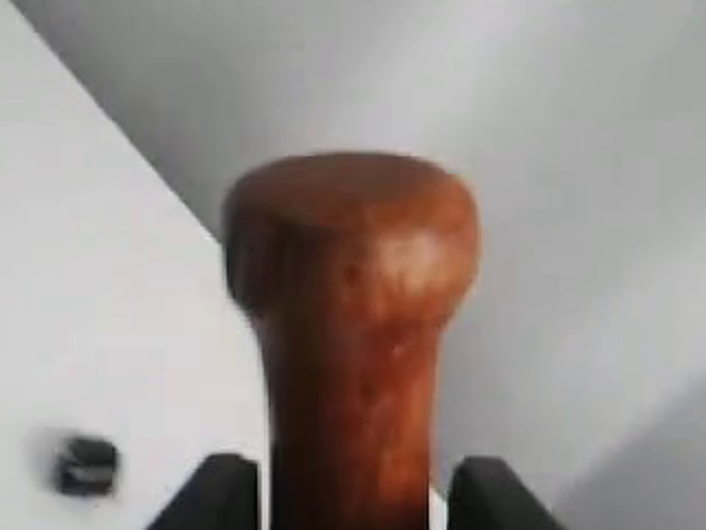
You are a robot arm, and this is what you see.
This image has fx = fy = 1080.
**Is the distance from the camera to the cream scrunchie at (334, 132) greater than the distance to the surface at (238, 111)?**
No cream scrunchie in this image

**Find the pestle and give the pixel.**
(355, 267)

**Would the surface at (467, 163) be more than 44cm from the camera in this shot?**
Yes

